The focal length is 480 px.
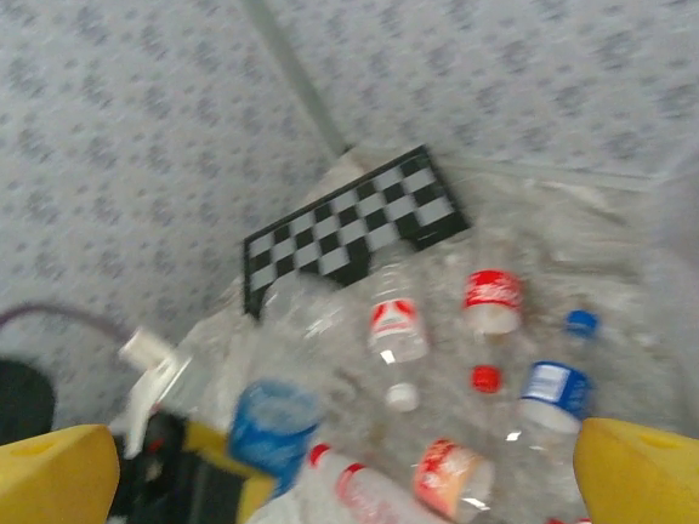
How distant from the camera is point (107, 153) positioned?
2.313 feet

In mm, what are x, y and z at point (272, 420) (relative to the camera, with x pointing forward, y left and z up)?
(348, 57, -117)

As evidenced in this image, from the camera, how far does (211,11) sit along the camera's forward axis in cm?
75.9

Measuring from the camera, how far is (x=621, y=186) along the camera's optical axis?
0.599 metres

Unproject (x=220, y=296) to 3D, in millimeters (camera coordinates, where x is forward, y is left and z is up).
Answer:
(839, 230, -62)

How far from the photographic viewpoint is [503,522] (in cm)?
42.5

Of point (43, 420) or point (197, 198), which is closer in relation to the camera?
point (43, 420)

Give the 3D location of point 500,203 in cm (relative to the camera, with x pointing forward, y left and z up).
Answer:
(67.3, -21.3, 8.3)

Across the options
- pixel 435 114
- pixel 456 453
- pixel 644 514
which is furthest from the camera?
pixel 435 114

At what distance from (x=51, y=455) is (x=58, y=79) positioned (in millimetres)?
721

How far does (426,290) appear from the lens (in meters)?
0.634

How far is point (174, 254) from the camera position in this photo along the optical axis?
817mm

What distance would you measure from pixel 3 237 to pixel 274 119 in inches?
18.92

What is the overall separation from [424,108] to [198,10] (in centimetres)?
39.1

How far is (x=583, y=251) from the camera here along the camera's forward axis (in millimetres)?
565

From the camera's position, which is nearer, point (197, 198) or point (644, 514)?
point (644, 514)

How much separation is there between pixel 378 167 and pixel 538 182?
0.834 feet

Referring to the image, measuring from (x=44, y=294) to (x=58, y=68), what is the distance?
322 mm

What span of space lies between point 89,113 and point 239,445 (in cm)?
56.5

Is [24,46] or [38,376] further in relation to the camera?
[24,46]

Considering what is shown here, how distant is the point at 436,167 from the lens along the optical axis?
0.721 m

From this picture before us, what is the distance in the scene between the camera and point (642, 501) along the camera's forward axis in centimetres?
7.5

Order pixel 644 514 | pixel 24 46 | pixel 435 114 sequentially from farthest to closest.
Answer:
1. pixel 435 114
2. pixel 24 46
3. pixel 644 514
